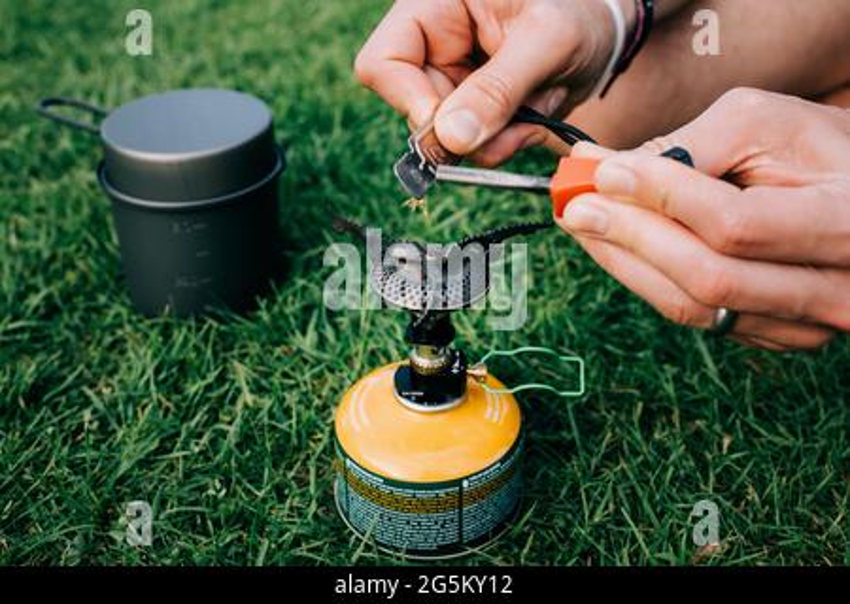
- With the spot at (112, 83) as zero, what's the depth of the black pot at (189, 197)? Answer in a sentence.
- Depth difference is -34.4 cm.
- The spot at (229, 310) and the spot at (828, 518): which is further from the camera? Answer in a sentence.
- I'd go with the spot at (229, 310).
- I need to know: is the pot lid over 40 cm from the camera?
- yep
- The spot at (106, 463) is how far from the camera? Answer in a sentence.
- That's 86.2 cm.
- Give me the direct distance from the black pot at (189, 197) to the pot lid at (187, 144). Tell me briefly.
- Roughly 3.4 cm.
